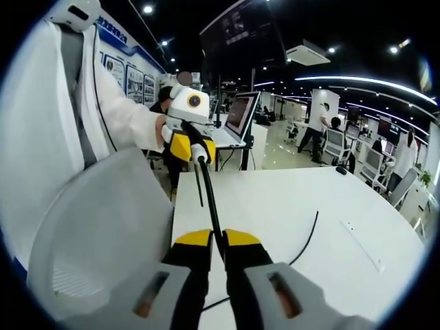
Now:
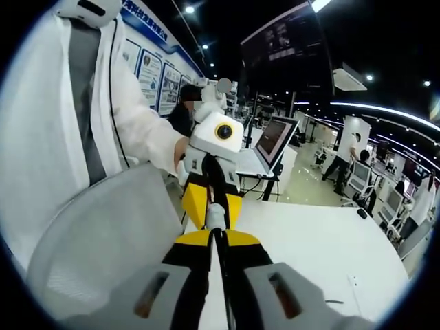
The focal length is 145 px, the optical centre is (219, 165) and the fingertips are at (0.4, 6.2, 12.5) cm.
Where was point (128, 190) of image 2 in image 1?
[118, 171]
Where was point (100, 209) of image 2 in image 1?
[94, 191]
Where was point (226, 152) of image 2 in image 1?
[198, 117]
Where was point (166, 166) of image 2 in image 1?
[149, 143]
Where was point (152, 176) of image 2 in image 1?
[138, 157]
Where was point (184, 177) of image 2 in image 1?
[169, 134]
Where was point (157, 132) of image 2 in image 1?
[138, 115]
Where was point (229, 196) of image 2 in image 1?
[206, 141]
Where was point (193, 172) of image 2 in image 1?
[175, 129]
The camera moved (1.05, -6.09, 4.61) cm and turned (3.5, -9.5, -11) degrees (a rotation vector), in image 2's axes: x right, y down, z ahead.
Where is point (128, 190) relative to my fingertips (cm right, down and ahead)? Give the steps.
Match in image 1: (118, 171)
Lens distortion: too large to triangulate
Depth by eye ≈ 25.2 cm
Right of the camera ≈ -18.8 cm
Down from the camera ≈ 5.1 cm
From the fingertips = (right, down, depth) - fingertips = (-18.8, 5.1, 25.2) - (0.4, 6.2, 12.5) = (-19.2, -1.1, 12.7) cm
Would closing now pinch that exact spot? no
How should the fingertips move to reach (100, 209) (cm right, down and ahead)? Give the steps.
Match in image 1: (94, 191)
Lens distortion: too large to triangulate
Depth by eye ≈ 18.2 cm
Right of the camera ≈ -20.9 cm
Down from the camera ≈ 7.7 cm
From the fingertips = (right, down, depth) - fingertips = (-20.9, 7.7, 18.2) - (0.4, 6.2, 12.5) = (-21.3, 1.5, 5.7) cm
Would closing now pinch that exact spot? no
